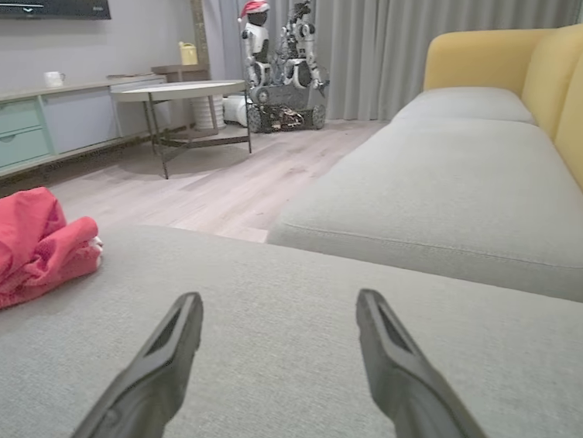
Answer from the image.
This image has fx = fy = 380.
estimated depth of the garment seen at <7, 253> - 0.38 metres
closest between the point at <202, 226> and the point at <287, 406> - the point at <287, 406>
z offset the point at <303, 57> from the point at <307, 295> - 3.09 metres
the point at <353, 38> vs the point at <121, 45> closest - the point at <121, 45>
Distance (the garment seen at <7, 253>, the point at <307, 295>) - 0.31 metres
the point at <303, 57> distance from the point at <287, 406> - 3.55 metres
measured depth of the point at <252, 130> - 3.54 metres
